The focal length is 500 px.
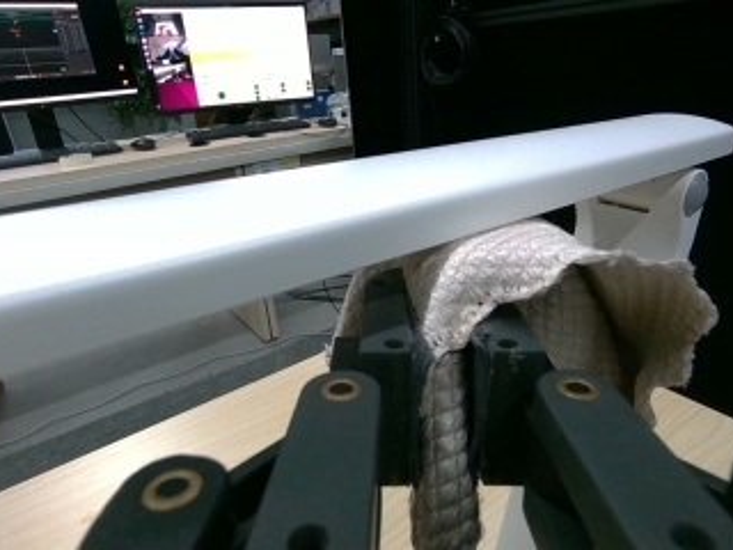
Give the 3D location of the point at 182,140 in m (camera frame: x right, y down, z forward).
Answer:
(-0.632, -0.461, 1.737)

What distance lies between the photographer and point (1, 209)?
51.65 inches

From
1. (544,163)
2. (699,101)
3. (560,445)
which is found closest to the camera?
(560,445)

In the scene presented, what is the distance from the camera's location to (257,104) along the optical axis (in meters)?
1.97

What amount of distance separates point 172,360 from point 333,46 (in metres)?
4.44

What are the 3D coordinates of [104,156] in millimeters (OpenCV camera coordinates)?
(-803, -362, 1557)

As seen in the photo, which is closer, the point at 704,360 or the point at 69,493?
the point at 69,493

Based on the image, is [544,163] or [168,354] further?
[168,354]

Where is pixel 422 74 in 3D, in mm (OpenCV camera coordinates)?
(165, -583, 1438)

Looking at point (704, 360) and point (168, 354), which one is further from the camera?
point (168, 354)

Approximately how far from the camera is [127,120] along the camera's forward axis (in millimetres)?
3874

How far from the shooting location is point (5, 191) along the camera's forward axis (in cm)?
130.7

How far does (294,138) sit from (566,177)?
1741mm

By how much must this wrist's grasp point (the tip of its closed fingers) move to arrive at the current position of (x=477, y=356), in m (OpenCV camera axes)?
(0.003, 0.006, -0.033)

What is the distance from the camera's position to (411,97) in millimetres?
1472

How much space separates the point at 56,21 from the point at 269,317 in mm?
1183

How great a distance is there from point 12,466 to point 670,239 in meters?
1.78

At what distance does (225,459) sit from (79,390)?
157.2cm

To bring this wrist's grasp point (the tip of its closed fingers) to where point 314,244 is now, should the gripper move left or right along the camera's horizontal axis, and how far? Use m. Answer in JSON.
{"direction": "left", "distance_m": 0.023}

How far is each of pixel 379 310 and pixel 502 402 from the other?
0.03 m

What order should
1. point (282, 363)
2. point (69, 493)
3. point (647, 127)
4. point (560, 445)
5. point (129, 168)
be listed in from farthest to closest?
point (282, 363)
point (129, 168)
point (69, 493)
point (647, 127)
point (560, 445)

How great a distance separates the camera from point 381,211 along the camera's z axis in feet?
0.27

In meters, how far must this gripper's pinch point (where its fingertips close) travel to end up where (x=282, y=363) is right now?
1.75

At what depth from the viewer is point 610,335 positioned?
0.12 metres

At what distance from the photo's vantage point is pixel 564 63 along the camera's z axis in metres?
1.15

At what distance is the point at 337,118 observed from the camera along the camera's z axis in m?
1.95

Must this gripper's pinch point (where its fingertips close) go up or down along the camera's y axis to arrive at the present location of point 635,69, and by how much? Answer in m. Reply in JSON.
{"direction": "up", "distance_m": 0.450}
